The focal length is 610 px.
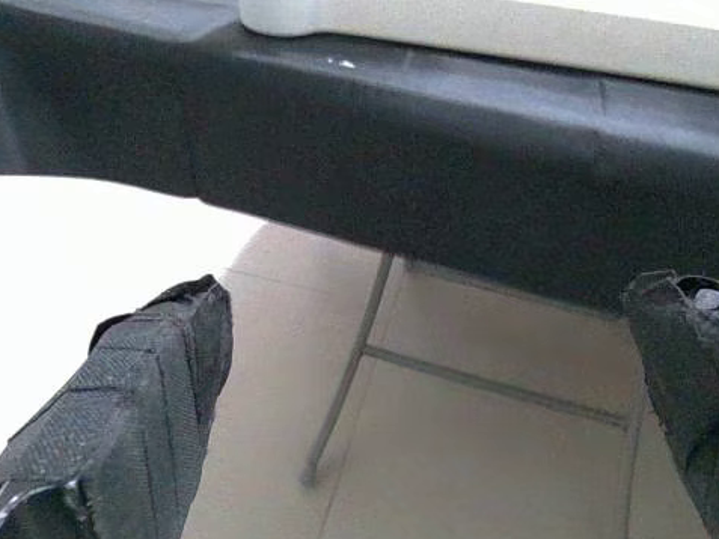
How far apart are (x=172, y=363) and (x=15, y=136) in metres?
0.424

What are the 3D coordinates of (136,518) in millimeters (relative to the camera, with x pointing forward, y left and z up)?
(70, 25, -28)

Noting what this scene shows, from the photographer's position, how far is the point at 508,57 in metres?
0.397

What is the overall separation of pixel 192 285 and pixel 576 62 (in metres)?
0.365

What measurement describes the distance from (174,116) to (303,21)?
4.19 inches

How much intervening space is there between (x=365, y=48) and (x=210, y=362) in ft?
1.101

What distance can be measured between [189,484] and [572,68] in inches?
15.39

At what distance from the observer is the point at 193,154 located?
1.347 feet

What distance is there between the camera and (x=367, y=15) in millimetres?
389

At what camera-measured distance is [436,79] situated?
1.197 ft

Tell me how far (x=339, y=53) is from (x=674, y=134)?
8.15 inches

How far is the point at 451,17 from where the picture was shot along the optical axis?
38.2 cm

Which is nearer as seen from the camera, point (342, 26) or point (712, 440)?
point (712, 440)

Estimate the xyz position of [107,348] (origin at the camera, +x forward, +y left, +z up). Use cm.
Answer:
(7.7, 3.1, -1.0)

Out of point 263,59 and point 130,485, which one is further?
point 263,59

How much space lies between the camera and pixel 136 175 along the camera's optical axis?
0.434 m

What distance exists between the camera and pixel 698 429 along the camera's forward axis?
0.266 ft

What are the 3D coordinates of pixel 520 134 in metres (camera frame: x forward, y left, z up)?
(0.340, -0.093, 0.078)

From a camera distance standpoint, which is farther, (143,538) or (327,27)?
(327,27)

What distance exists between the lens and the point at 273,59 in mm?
361

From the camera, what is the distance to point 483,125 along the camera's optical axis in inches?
13.50
